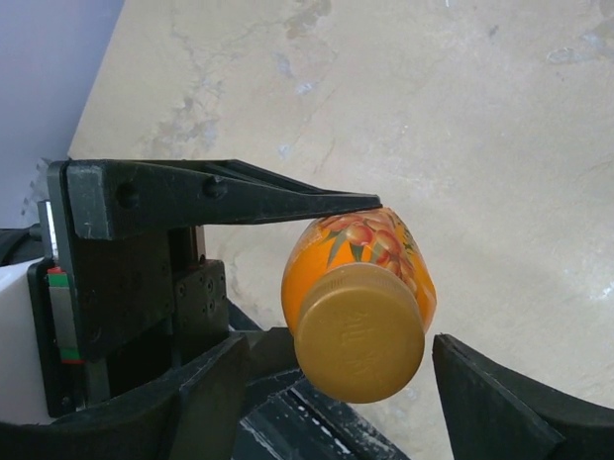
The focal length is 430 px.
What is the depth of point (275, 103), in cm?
47.0
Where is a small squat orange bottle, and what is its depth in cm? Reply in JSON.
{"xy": [358, 292], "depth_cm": 12.3}
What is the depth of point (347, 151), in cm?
43.3
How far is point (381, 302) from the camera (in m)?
0.123
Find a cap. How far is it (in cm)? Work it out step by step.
Pixel: (358, 338)
Opposite edges: (300, 317), (423, 349)
Span in pixels = sqrt((423 - 300)**2 + (349 - 317)**2) = 127 px
Real span ~ 3.8 cm
Depth = focal length * real span / span in pixels = 430 * 3.8 / 127 = 12.9 cm
